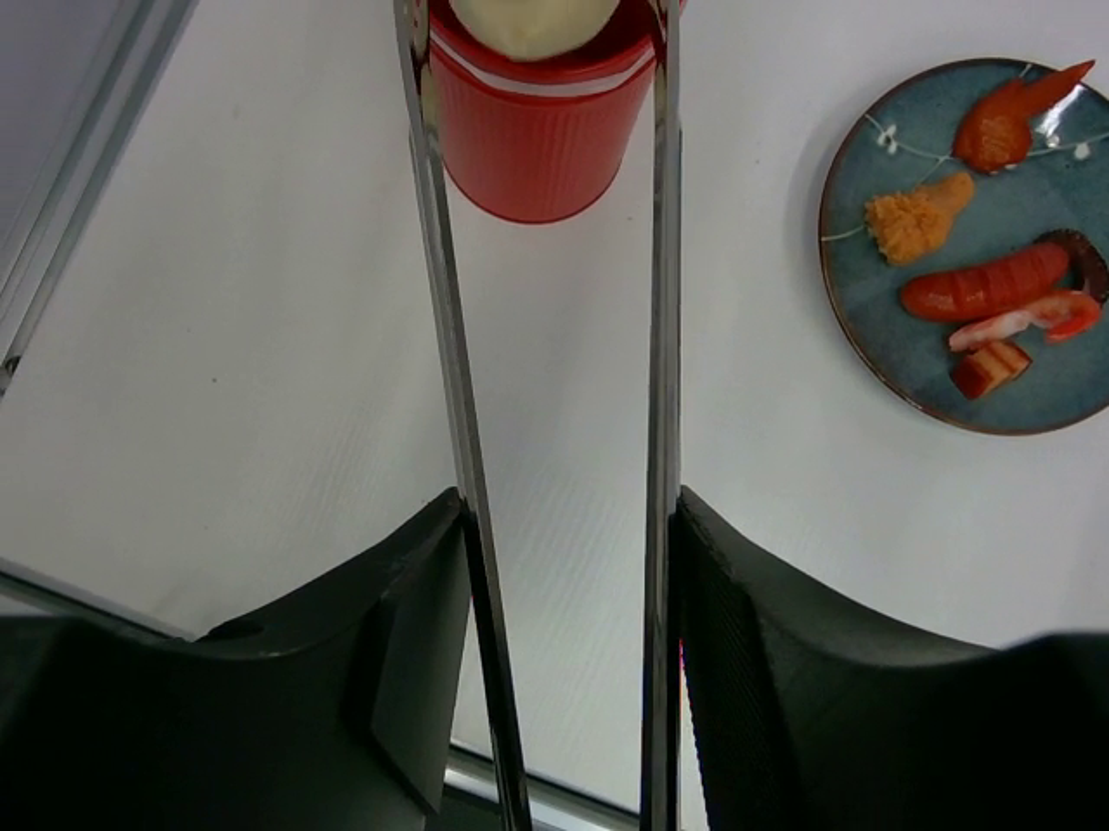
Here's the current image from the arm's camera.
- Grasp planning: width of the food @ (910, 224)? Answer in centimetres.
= 3.4
